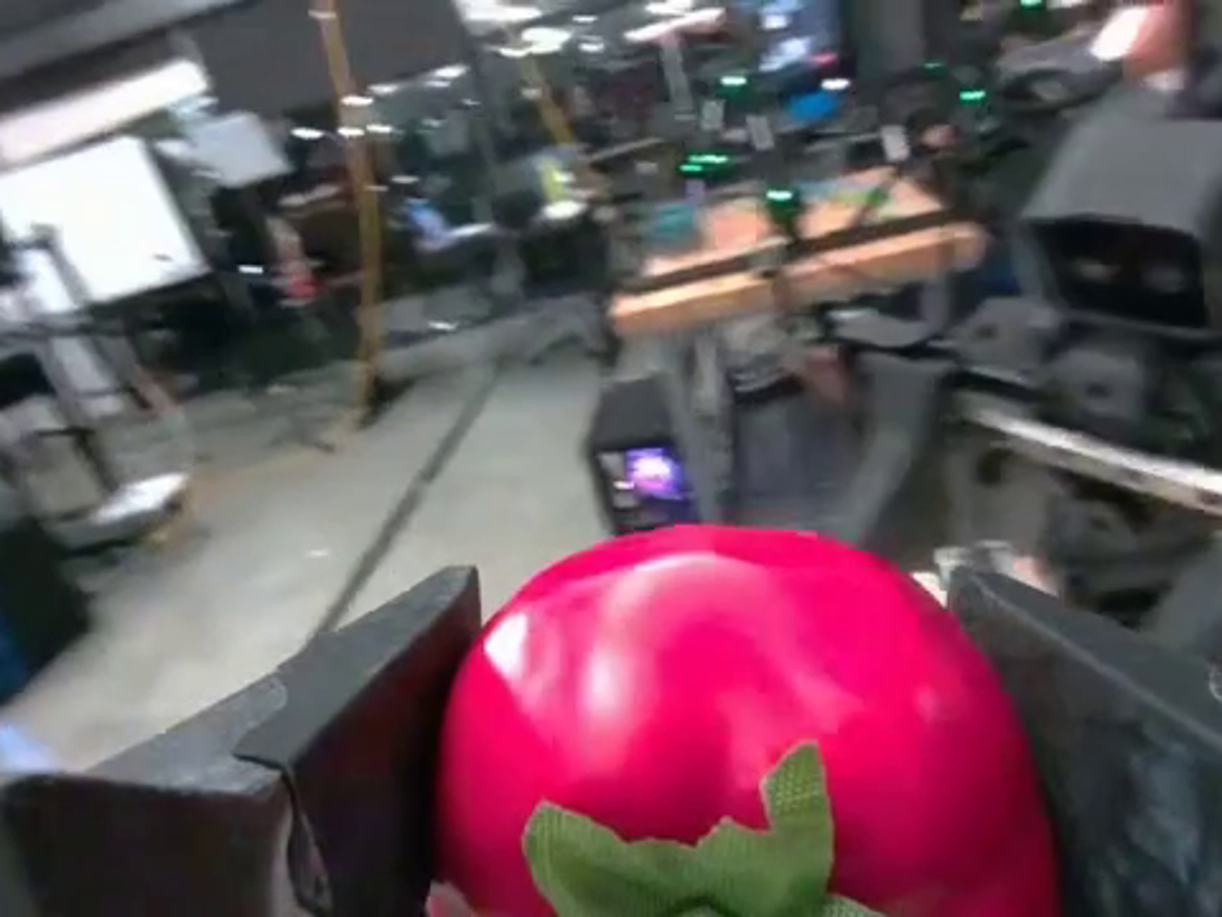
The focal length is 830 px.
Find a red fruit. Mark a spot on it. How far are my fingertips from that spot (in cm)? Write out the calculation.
Where the fingertips would meet: pixel (718, 611), depth ~ 11.0 cm
Red fruit: pixel (703, 648), depth ~ 7.2 cm
Ahead = object depth - fingertip depth = 7.2 - 11.0 = -3.8 cm
Right of the fingertips ~ -0.5 cm
Down from the fingertips ~ -0.3 cm
Distance = sqrt(ahead**2 + right**2 + down**2) = sqrt((-3.8)**2 + (-0.5)**2 + (-0.3)**2) = 3.8 cm
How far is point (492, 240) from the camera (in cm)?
399.9
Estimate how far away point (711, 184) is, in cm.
242.6
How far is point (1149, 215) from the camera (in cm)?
20.4
